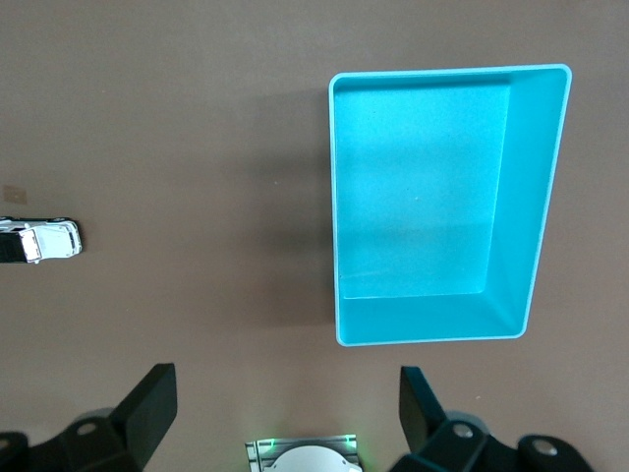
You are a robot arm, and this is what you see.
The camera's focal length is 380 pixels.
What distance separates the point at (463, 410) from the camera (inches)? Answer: approximately 25.7 in
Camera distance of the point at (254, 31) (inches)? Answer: approximately 17.5 in
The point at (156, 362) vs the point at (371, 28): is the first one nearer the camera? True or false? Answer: false
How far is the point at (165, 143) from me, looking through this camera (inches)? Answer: approximately 19.2 in
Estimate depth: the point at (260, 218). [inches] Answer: approximately 20.7 in
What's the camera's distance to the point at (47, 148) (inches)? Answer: approximately 19.3 in
